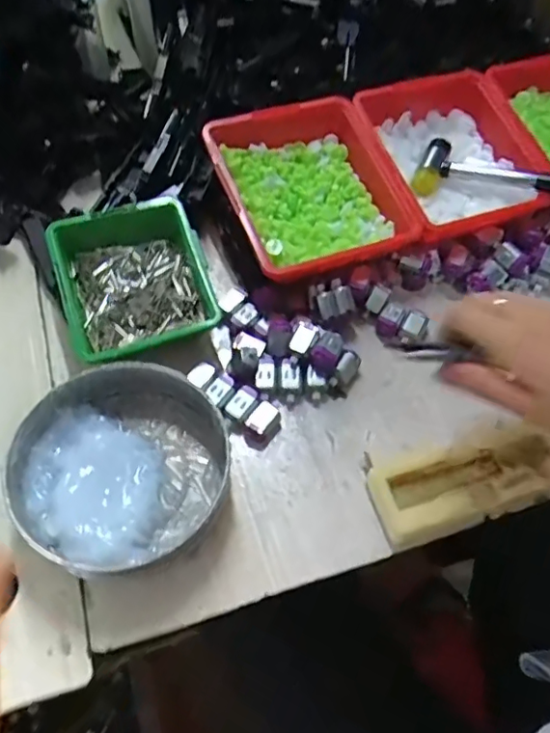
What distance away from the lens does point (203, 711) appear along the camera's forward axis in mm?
644

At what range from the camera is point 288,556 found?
377 mm

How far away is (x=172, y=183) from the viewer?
0.516m

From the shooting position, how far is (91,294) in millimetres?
447

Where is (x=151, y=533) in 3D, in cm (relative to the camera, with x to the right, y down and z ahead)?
(-8.2, 11.2, 37.9)

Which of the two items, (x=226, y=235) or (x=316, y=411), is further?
(x=226, y=235)

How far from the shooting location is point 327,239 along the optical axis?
0.487 meters

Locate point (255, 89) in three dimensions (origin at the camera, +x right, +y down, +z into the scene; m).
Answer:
(-0.020, -0.280, 0.573)

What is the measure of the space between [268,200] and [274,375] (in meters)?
0.159

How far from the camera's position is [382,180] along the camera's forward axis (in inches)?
19.46

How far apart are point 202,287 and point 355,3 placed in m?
0.398

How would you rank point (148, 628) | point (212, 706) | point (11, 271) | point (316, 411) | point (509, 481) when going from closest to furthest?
point (148, 628) < point (509, 481) < point (316, 411) < point (11, 271) < point (212, 706)

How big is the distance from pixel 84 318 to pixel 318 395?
0.621ft

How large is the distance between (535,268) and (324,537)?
311 millimetres

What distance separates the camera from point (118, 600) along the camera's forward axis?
358mm

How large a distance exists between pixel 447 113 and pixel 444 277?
189 millimetres

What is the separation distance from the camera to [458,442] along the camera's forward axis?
413mm

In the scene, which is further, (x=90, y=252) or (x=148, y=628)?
(x=90, y=252)

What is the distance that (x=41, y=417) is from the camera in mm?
393

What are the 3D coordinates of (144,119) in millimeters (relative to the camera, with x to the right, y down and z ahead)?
(-127, -241, 553)

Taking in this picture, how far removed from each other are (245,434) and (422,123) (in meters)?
0.368

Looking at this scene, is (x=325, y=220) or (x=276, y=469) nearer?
(x=276, y=469)

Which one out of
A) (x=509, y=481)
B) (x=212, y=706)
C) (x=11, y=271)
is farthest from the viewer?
(x=212, y=706)
